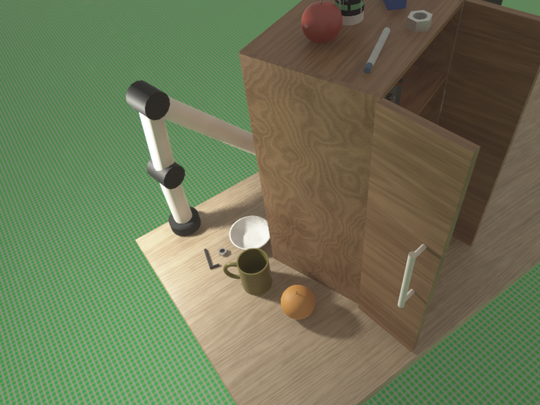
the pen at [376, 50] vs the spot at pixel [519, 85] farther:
spot at pixel [519, 85]
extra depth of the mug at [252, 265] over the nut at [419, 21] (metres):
0.400
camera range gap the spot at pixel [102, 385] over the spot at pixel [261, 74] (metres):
0.972
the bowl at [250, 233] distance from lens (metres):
1.168
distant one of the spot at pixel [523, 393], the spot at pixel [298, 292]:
spot at pixel [523, 393]
